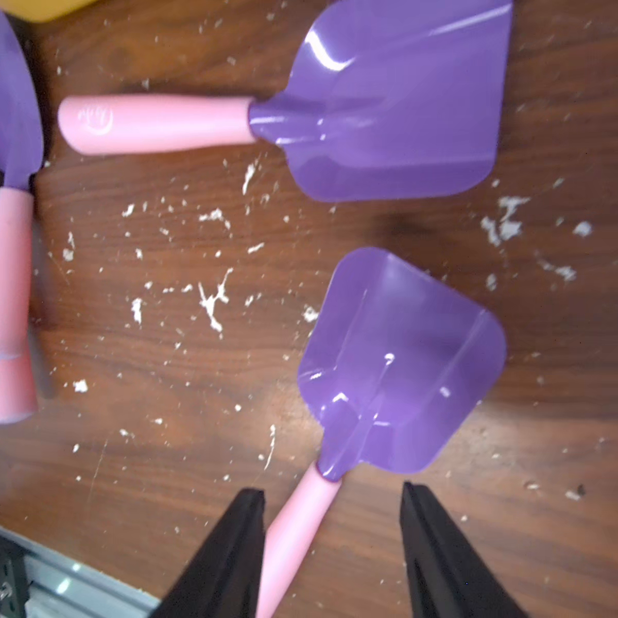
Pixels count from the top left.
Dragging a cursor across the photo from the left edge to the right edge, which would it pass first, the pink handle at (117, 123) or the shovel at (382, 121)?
the pink handle
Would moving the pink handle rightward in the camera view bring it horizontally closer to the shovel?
yes
